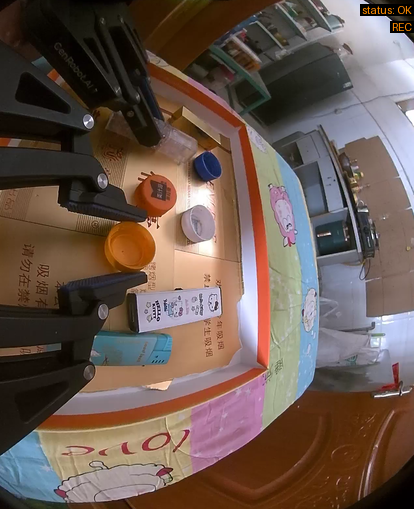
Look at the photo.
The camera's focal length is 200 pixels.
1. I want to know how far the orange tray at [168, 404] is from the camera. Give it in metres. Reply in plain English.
Roughly 0.103 metres from the viewpoint.
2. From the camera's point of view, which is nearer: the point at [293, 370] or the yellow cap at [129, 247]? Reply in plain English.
That would be the yellow cap at [129, 247].
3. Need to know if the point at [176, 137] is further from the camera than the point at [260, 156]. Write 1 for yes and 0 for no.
0
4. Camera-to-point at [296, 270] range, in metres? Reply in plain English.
Close to 0.335 metres.
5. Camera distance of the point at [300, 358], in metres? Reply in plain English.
Somewhere near 0.315 metres.
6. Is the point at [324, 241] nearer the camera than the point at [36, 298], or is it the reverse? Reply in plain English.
The point at [36, 298], it seems.
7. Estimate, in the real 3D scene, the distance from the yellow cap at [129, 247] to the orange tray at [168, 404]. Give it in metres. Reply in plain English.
0.107 metres
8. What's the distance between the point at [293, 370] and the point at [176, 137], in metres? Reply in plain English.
My estimate is 0.377 metres.
